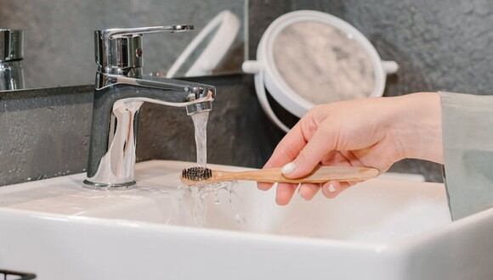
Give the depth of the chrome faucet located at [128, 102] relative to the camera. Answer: Close to 113.1 cm.
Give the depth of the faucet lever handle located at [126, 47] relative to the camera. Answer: Close to 111.7 cm.
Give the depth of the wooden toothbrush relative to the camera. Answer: Close to 108.9 cm.
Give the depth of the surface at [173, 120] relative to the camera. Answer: Close to 131.6 cm.
